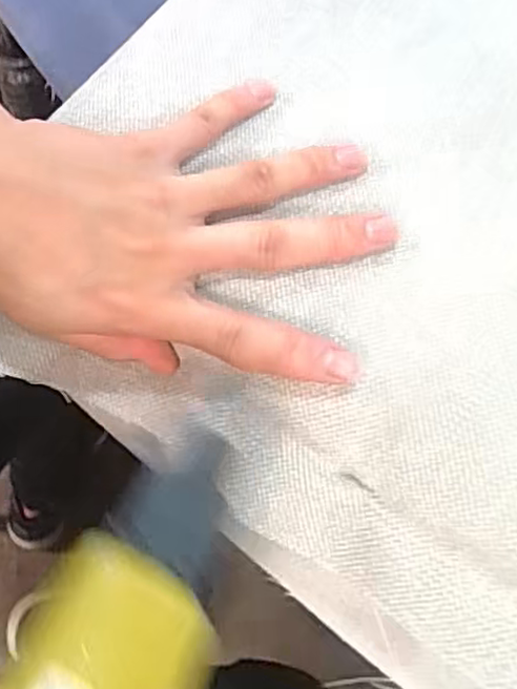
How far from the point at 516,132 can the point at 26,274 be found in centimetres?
22.9

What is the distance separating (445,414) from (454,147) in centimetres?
12.4

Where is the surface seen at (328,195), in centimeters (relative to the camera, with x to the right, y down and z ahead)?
(3.1, -6.7, 29.6)

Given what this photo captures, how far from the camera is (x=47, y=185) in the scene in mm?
237

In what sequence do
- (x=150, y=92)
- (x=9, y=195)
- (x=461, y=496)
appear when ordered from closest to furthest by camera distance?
1. (x=9, y=195)
2. (x=461, y=496)
3. (x=150, y=92)

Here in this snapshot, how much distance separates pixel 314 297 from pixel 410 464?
7.2 cm

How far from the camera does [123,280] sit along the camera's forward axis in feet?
0.857

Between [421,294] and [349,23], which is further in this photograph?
[349,23]

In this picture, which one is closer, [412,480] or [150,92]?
[412,480]

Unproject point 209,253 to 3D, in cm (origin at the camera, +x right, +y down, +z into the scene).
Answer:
(-2.0, -3.8, 27.0)

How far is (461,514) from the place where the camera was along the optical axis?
0.268 m

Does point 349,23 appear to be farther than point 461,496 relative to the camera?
Yes

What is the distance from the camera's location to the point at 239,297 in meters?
0.281

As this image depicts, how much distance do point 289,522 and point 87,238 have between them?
0.467 ft

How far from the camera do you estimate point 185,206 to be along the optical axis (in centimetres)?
27.1

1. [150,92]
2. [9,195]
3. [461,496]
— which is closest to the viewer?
[9,195]

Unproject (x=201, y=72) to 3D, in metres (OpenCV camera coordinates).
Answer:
(-0.028, -0.136, 0.314)

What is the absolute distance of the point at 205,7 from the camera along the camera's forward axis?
332 millimetres

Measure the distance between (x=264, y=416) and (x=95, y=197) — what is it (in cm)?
11.2

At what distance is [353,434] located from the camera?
27.8cm

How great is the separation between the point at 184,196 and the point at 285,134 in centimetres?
6.7

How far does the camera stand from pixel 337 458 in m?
0.285

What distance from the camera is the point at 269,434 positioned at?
0.943ft
